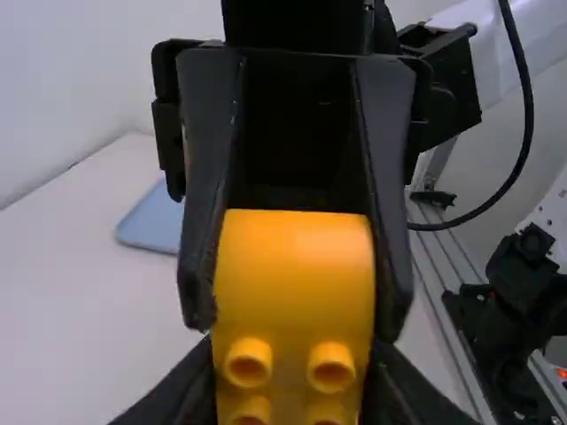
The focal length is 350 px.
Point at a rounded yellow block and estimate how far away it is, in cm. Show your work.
Pixel: (294, 274)
Opposite edges: (216, 316), (372, 322)
Span in pixels = sqrt((372 - 216)^2 + (322 - 316)^2) = 156 px
Physical span ≈ 3.0 cm
Distance = focal length * physical span / span in pixels = 350 * 3.0 / 156 = 6.7 cm
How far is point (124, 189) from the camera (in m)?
0.657
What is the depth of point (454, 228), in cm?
75.4
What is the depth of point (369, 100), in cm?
9.4
